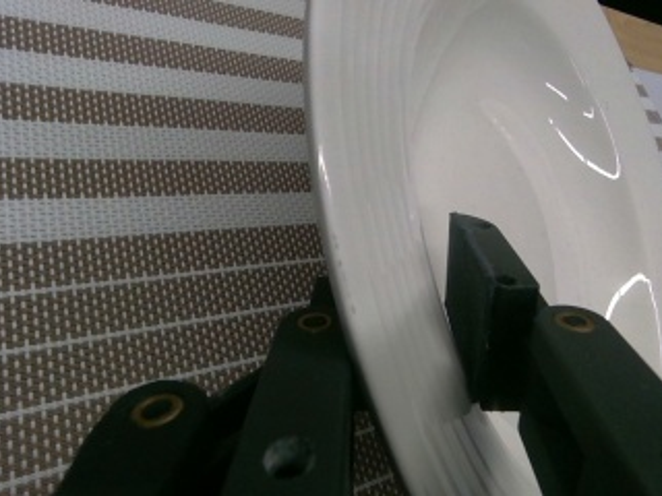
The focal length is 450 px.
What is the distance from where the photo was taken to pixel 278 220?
0.138m

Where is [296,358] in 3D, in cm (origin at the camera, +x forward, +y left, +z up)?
(6.8, 0.5, -1.7)

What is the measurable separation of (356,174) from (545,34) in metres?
0.136

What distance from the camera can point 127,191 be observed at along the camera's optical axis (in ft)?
0.407

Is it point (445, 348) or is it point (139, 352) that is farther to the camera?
point (139, 352)

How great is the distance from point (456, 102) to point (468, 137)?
1.3 cm

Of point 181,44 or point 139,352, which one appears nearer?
point 139,352

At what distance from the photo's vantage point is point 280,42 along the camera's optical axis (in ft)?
0.557

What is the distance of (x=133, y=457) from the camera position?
53mm

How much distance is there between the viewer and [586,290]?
0.546ft

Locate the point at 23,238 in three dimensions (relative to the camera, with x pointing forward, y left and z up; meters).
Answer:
(0.110, 0.071, 0.002)

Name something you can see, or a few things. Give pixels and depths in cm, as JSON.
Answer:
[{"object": "white plate", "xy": [509, 135], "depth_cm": 16.6}, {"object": "striped placemat", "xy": [85, 205], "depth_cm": 11.8}]

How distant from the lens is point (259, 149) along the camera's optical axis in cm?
14.6

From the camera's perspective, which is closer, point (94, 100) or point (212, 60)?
point (94, 100)

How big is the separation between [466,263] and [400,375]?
27 millimetres

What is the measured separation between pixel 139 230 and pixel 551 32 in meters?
0.161

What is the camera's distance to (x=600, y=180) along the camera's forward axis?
0.177 metres

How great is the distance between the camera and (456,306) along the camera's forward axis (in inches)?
3.46
